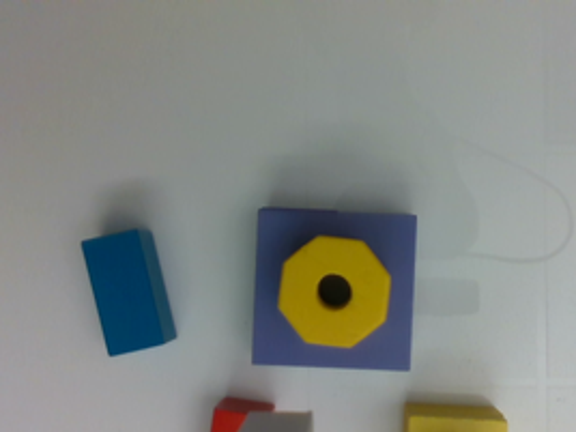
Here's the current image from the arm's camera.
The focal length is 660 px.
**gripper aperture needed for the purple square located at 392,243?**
7.9 centimeters

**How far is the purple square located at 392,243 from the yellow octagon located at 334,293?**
3.9 centimeters

